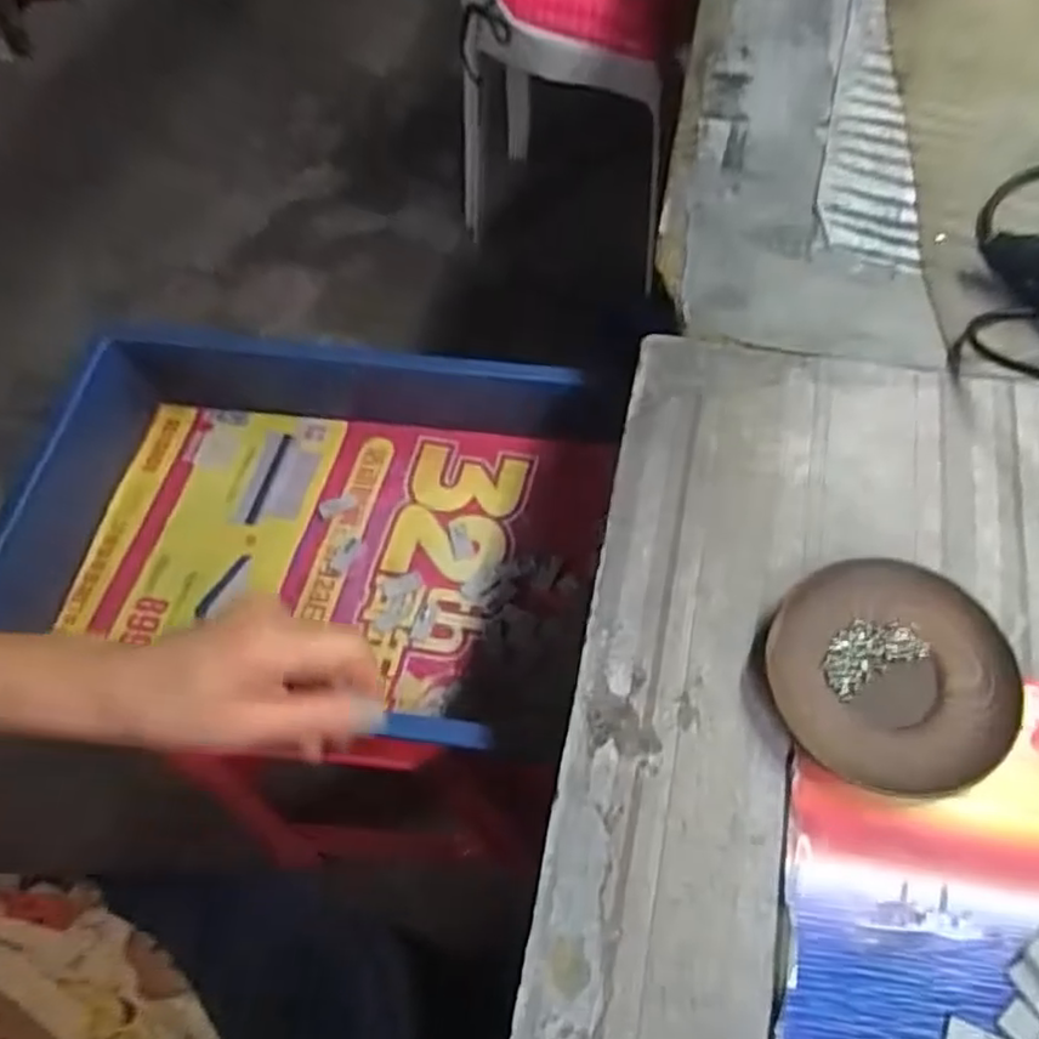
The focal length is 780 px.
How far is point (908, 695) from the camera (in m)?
0.365
